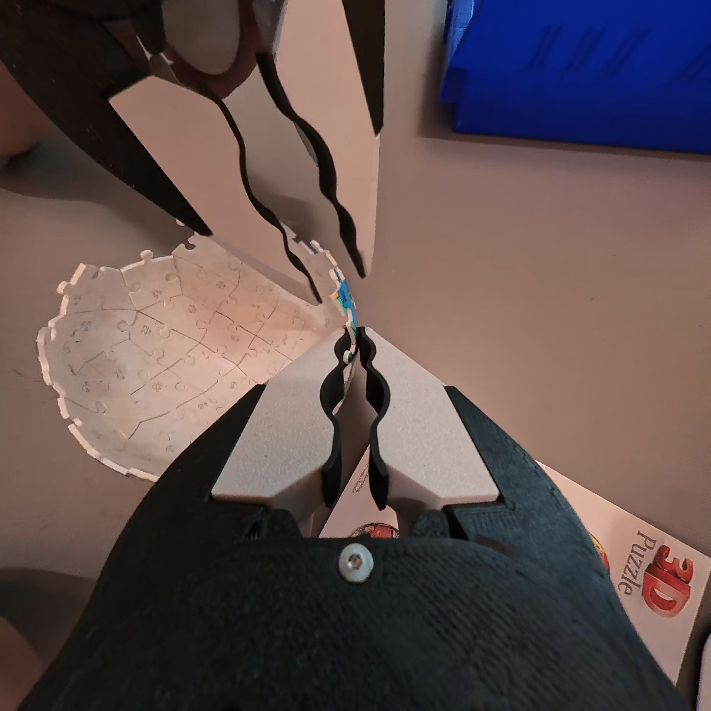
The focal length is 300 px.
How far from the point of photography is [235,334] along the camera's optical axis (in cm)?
19.8

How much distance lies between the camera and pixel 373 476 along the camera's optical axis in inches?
3.09

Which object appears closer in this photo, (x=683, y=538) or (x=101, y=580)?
(x=101, y=580)

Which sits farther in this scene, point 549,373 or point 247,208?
point 549,373

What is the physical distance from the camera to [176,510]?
0.06 meters

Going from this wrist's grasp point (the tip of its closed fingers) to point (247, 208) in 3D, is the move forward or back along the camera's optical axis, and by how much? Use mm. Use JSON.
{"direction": "back", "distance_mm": 46}

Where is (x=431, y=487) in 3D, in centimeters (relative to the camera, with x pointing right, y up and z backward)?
(1.7, -2.9, -6.6)

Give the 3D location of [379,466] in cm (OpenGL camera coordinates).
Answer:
(0.6, -2.6, -7.1)

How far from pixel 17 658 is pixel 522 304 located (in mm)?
390

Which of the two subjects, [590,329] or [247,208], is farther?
[590,329]

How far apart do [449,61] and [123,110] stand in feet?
0.73

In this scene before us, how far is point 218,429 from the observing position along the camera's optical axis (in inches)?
3.11

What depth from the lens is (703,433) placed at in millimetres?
194

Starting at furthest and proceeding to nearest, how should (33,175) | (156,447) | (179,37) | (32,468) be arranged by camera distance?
(33,175) > (32,468) > (156,447) > (179,37)

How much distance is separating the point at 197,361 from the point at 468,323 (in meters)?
0.19

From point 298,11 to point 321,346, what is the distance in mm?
95

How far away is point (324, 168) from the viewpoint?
0.382 feet

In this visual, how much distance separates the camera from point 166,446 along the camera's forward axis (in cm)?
15.1

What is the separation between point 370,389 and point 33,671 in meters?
0.27

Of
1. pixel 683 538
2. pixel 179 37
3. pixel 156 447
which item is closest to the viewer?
pixel 179 37

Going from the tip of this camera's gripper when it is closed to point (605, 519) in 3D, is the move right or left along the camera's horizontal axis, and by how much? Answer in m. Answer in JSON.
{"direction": "right", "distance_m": 0.155}

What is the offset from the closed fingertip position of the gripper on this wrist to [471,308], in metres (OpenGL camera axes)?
(0.085, 0.020, -0.066)

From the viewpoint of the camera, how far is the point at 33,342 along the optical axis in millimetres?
224

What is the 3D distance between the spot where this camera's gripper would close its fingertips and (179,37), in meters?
0.12

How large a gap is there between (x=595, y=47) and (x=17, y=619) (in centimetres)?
49.6

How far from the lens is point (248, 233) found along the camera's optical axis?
0.11m

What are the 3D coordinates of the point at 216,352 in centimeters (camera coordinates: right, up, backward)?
(-9.1, 0.2, -19.6)
